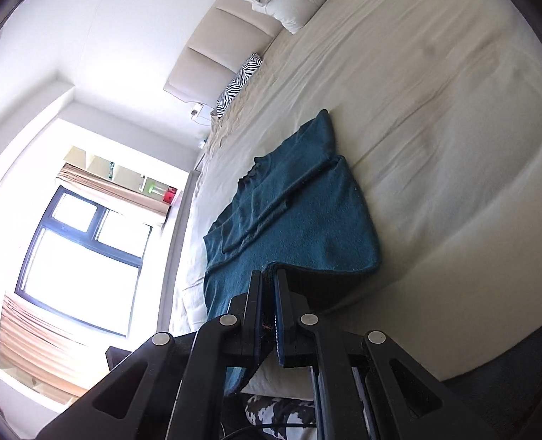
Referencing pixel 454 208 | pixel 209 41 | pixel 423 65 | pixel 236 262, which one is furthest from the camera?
pixel 209 41

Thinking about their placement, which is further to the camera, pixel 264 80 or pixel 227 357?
pixel 264 80

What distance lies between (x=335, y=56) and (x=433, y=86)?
1.231 feet

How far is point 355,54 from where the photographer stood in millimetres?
396

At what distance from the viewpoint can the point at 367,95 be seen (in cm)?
33.3

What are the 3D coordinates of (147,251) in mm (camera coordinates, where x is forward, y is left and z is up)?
(2601, 1650, -426)

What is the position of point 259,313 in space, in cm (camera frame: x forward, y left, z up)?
(8.6, 0.5, -3.9)

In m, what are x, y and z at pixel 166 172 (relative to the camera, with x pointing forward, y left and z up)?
(2.416, 1.270, 0.573)

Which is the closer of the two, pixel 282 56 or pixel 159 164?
pixel 282 56

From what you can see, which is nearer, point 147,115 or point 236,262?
point 236,262

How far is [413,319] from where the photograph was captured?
171 mm

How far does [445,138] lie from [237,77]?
1848mm

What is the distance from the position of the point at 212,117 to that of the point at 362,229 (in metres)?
2.05

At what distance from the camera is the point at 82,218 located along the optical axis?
228.0 cm

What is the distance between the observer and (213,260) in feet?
2.12

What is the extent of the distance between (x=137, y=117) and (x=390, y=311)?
9.730ft

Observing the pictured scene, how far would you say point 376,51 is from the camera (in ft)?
1.10

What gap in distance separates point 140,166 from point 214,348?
2.83 meters

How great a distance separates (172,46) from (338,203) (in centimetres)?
231.3

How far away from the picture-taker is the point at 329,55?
50.5cm

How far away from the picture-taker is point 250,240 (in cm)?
49.9

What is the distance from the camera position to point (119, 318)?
2.11 metres

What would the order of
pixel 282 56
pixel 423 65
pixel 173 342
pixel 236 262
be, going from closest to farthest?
1. pixel 173 342
2. pixel 423 65
3. pixel 236 262
4. pixel 282 56
